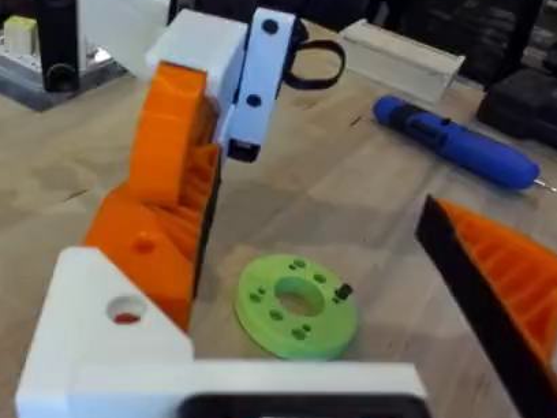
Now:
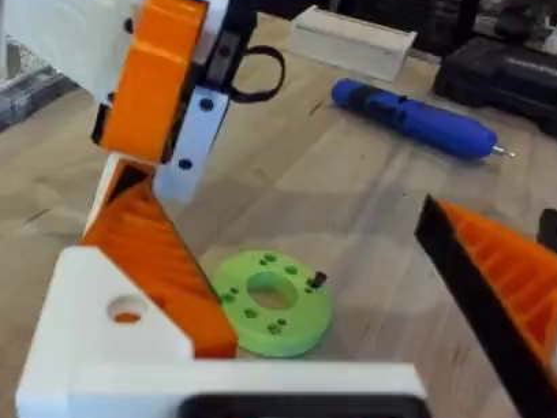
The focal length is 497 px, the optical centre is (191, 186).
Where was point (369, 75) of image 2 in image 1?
[412, 95]
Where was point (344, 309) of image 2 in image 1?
[369, 324]
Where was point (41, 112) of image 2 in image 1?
[86, 95]
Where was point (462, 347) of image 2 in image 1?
[485, 377]
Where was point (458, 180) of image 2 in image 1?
[494, 209]
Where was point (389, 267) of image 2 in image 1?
[418, 287]
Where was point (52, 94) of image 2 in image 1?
[98, 80]
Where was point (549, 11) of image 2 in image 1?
out of view
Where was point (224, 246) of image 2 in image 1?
[254, 247]
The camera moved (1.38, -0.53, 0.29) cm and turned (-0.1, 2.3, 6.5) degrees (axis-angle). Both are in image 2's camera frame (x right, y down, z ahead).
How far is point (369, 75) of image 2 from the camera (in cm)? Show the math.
Match in image 1: (412, 95)
Lens distortion: small
Without the rotation = (412, 95) rotated by (0.1, -2.3, -6.5) degrees = (377, 73)
Disparity in x = 377 - 369 = 8 px, too small to triangulate
Depth by eye ~ 78.1 cm
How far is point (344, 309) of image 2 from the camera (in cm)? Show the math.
Match in image 1: (369, 324)
Lens distortion: small
Without the rotation = (369, 324) rotated by (0.1, -2.3, -6.5) degrees = (361, 302)
Disparity in x = 361 - 344 = 17 px
Pixels from centre = 361 - 191 = 170 px
Depth = (focal length * move right - pixels from centre * move ahead) / disparity = (497 * 1.38 - 170 * 0.29) / 17 = (685.86 - 49.3) / 17 = 636.56 / 17 = 37.4 cm
